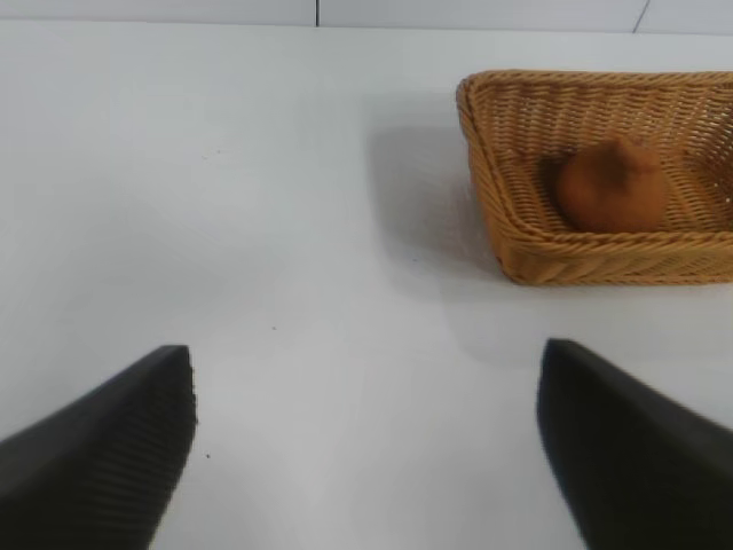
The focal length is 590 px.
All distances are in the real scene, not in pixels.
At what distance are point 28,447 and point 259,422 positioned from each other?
0.962 feet

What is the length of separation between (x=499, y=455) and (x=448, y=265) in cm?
14.8

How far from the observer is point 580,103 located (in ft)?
1.641

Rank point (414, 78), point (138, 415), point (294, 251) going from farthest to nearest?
1. point (414, 78)
2. point (294, 251)
3. point (138, 415)

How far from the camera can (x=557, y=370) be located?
11.4 centimetres

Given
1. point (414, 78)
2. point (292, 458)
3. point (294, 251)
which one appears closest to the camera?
point (292, 458)

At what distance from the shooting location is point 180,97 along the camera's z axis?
1.811 feet

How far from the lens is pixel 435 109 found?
57.5 centimetres

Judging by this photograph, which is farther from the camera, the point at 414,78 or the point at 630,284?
the point at 414,78

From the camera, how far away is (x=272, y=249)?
44.8cm

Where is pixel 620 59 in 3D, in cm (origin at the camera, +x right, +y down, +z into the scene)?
(27.4, -22.3, 66.2)

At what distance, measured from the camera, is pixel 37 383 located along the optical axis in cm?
36.5

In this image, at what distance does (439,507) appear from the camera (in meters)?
0.340

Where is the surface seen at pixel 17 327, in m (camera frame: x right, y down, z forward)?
(-0.232, 0.044, 0.388)

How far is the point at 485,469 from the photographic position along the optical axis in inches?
14.02

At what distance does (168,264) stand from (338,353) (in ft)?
0.466

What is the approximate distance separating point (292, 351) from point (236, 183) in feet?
0.543

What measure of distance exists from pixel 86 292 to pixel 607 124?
1.433ft

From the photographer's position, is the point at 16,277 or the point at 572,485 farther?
the point at 16,277

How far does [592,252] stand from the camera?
36.4cm

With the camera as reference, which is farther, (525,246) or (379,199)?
(379,199)

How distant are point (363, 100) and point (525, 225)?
0.857ft

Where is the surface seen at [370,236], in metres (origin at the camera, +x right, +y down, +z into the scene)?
(-0.003, -0.018, 0.464)
